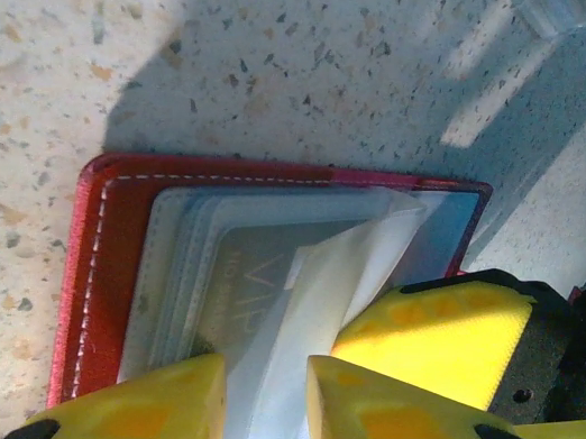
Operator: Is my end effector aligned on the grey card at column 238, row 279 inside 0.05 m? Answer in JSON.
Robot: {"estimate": true}
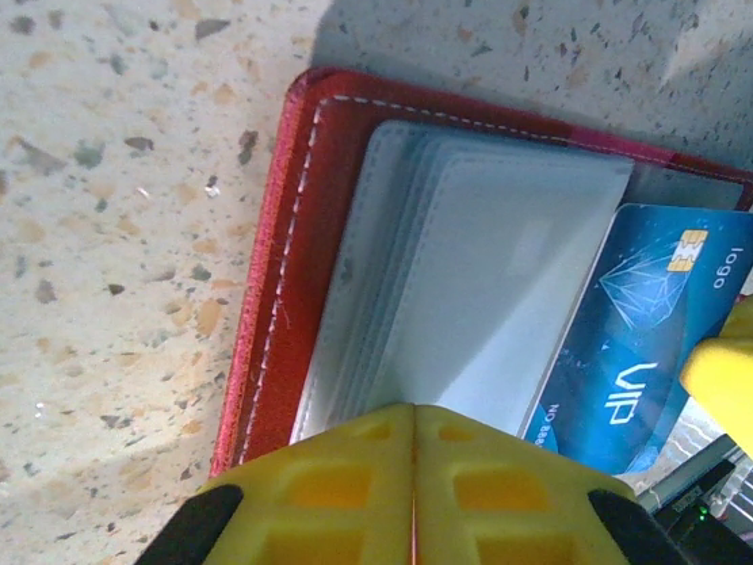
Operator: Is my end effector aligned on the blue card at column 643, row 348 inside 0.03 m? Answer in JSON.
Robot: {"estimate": false}
